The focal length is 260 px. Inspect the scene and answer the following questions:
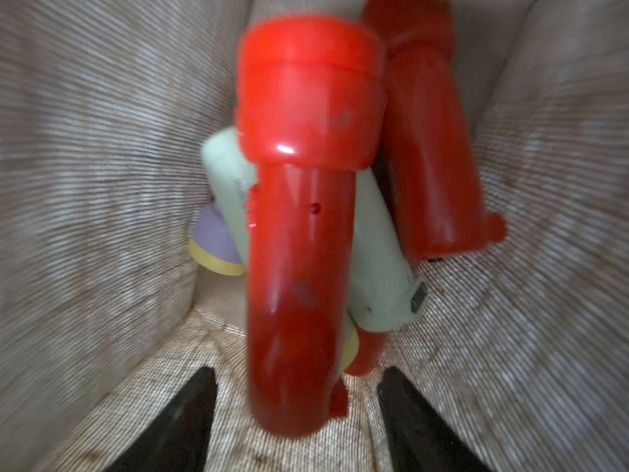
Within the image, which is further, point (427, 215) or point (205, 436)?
point (427, 215)

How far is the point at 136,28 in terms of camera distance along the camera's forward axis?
9.0 cm

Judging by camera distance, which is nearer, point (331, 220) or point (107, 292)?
point (331, 220)

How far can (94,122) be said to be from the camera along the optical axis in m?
0.089

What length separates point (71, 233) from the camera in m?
0.094

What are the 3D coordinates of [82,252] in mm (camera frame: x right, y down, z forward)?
(-93, 6, 101)

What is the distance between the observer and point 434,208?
4.28 inches

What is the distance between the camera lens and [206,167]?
10.0 centimetres

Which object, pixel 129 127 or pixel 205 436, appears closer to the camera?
pixel 205 436

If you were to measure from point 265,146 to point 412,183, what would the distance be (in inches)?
2.55

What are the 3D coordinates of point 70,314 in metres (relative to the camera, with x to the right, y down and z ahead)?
(-0.102, 0.031, 0.106)

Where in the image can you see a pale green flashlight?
(380, 262)

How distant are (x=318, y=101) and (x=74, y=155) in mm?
85

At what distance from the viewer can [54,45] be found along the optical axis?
7.1 centimetres

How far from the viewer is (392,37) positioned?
0.370 ft

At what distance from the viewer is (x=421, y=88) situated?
0.110 meters

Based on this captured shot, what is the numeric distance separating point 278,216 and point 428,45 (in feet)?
0.311

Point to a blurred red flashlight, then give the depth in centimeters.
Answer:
(299, 253), 8.3 centimeters

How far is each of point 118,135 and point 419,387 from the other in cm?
18.0
